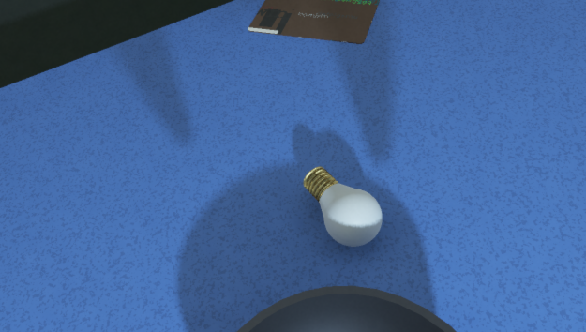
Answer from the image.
The bulb at [344, 208] is how far from the camera?
Approximately 0.191 metres
Assess if pixel [209, 306] is at a larger distance from the camera than the card at [316, 16]. (Y/N)
N
How far is pixel [293, 187] from where the picture was taken?
Approximately 0.233 metres
Does pixel [583, 102] fall at a range of less than 0.45 metres from the camera? (Y/N)
Y
Estimate the distance from the camera to pixel [383, 242].
Approximately 0.207 metres
depth of pixel [19, 130]
Approximately 0.284 metres
Estimate how far the card at [316, 16] lies from pixel [19, 130] in the physical scene.
Approximately 0.215 metres
how far between pixel [293, 187] and the bulb at [344, 208]
Approximately 0.048 metres
